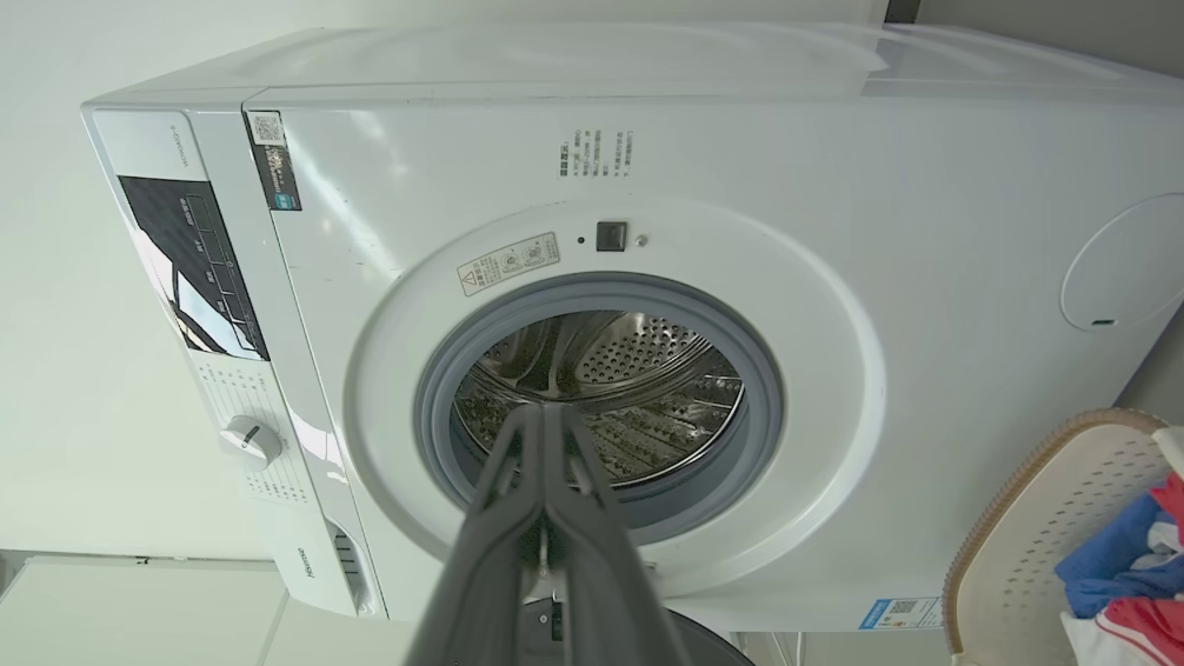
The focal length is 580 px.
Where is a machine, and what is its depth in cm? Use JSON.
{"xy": [824, 245], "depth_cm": 40.5}
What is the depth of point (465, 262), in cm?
43.9
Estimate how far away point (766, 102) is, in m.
0.351
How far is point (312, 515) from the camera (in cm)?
63.0
